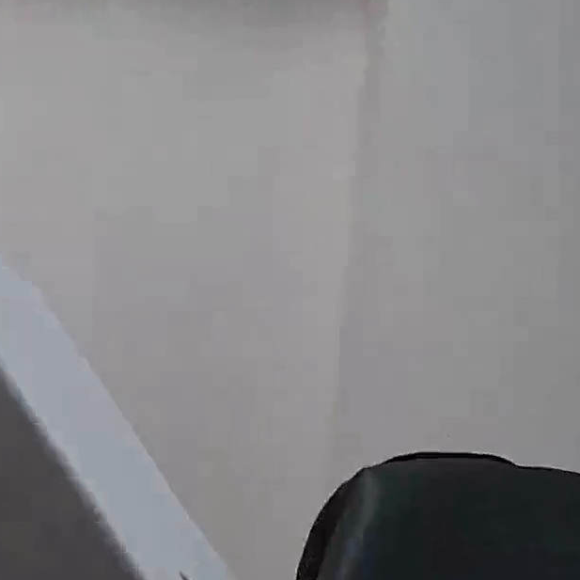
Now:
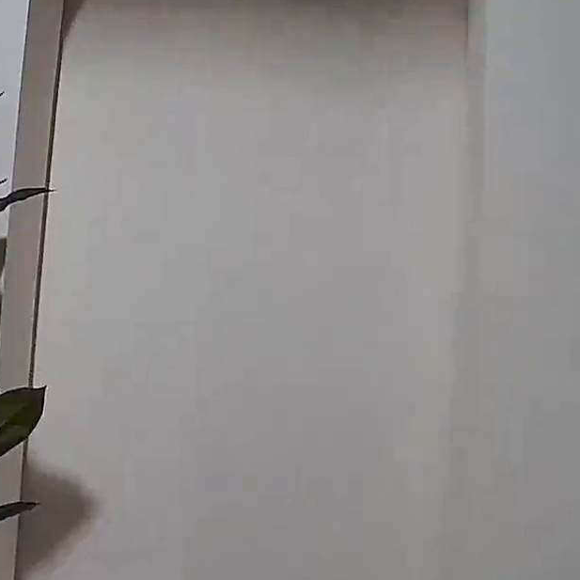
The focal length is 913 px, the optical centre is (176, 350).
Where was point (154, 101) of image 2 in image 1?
[58, 35]
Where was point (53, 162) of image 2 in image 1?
out of view
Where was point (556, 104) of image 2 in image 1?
[454, 58]
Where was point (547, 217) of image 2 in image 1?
[440, 168]
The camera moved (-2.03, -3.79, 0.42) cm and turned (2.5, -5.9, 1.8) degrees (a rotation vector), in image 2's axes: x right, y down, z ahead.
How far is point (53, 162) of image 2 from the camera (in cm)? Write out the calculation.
Match in image 1: out of view, so can't triangulate
Depth by eye ≈ 179.3 cm
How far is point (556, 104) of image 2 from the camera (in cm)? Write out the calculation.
Match in image 1: (454, 58)
Lens distortion: too large to triangulate
Depth by eye ≈ 146.8 cm
